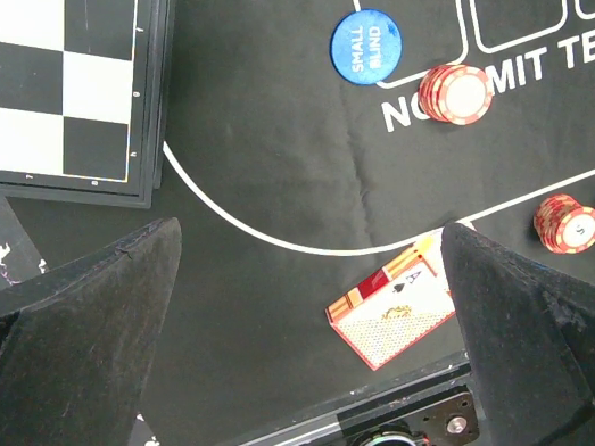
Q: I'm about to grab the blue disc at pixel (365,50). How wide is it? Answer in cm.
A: I'd say 5.0 centimetres.
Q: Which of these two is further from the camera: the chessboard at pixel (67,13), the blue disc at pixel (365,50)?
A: I'd go with the blue disc.
